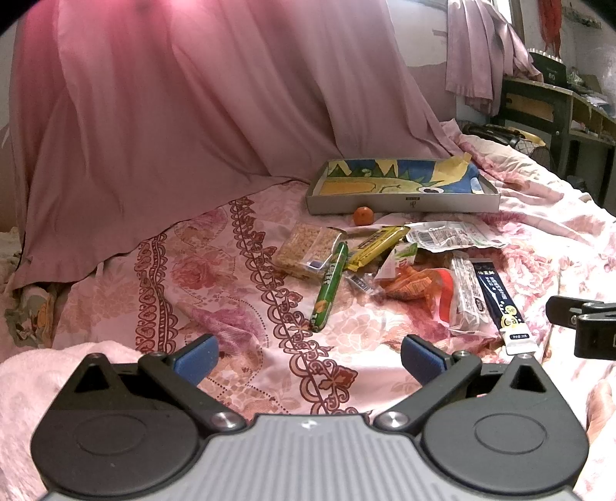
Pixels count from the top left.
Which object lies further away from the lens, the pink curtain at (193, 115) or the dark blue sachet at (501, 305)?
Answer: pink curtain
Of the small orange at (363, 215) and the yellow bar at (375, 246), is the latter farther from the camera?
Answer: Nope.
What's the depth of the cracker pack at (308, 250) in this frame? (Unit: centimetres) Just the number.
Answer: 39.1
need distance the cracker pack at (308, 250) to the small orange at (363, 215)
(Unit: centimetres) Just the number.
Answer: 12.1
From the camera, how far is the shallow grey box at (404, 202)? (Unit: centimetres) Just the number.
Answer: 45.1
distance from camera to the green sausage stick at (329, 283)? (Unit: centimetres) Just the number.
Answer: 33.8
